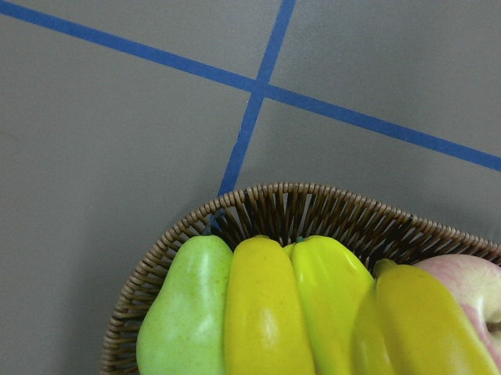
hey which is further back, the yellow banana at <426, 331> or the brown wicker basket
the brown wicker basket
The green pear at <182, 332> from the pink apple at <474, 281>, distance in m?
0.153 m
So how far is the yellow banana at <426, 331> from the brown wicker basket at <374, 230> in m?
0.092 m
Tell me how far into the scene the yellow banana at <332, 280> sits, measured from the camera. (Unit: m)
0.190 m
